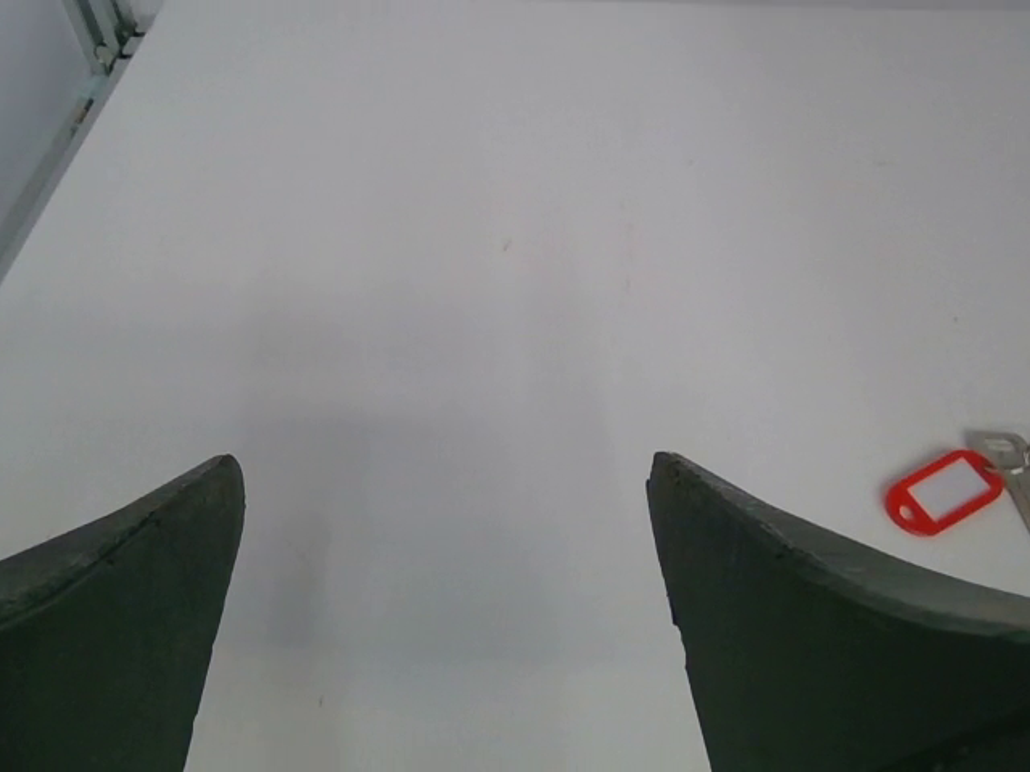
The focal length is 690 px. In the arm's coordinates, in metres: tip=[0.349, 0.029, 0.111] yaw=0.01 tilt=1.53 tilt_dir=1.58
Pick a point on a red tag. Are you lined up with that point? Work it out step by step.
Red tag: pixel (955, 483)
Spot straight below the gripper: (454, 629)
Gap right in the image ≈ 0.194 m
Gap up in the image ≈ 0.053 m
Image right, in the arm's axes = (cos(yaw), sin(yaw)) = (cos(0.01), sin(0.01)) = (1.000, 0.010)
Image up, in the arm's axes = (-sin(yaw), cos(yaw)) = (-0.010, 1.000)
Move = gap right * image right + gap up * image up = 0.194 * (1.000, 0.010) + 0.053 * (-0.010, 1.000) = (0.193, 0.055) m
Target = tip + move = (0.349, 0.029) + (0.193, 0.055) = (0.542, 0.084) m
Distance to move = sqrt(0.193^2 + 0.055^2) = 0.201 m
Lined up (within 0.02 m)? 0.201 >= 0.02, so no
